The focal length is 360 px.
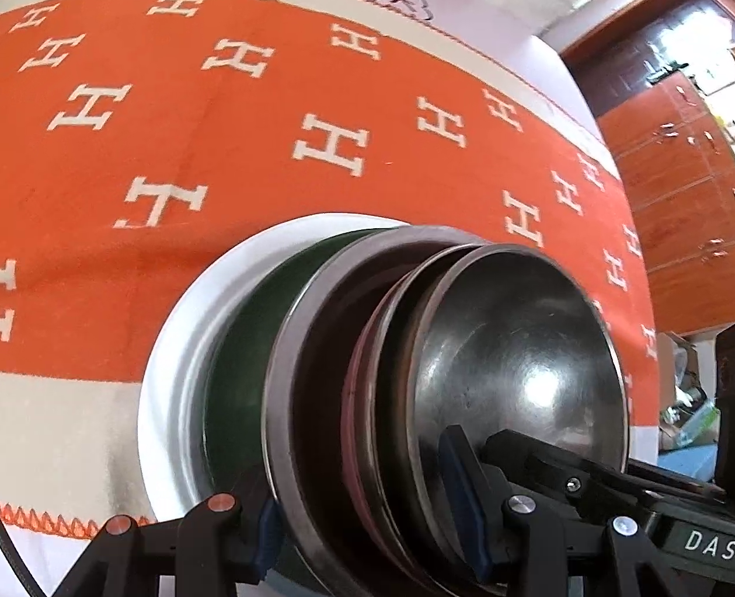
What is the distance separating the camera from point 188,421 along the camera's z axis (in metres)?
0.13

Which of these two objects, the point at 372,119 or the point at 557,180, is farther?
the point at 557,180

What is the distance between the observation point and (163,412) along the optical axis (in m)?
0.12

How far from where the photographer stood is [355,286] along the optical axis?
0.12 meters

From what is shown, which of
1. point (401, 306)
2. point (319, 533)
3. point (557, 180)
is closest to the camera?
point (319, 533)

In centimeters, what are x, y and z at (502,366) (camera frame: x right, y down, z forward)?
(5.9, 2.9, 14.8)

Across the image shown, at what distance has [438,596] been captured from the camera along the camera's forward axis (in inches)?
3.23

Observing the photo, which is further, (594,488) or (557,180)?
(557,180)

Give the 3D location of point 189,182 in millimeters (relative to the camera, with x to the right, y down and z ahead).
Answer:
(-96, -66, 174)

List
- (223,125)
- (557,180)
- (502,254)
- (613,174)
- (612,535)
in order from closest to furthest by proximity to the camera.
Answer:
1. (612,535)
2. (502,254)
3. (223,125)
4. (557,180)
5. (613,174)

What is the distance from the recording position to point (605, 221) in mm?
377

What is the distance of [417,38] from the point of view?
318mm

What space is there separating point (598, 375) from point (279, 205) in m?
0.19

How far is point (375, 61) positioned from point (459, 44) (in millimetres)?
174

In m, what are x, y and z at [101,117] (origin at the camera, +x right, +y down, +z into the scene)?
(-0.164, -0.121, 0.158)

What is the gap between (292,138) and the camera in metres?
0.21

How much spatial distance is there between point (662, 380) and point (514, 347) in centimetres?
148.9

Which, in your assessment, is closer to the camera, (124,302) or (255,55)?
(124,302)

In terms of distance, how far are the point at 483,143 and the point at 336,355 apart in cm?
27.3

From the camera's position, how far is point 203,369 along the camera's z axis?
13.6cm

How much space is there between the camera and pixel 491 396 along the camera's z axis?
5.70 inches

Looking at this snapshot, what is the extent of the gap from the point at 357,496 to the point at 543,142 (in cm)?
41.6

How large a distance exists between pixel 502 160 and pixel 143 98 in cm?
29.5
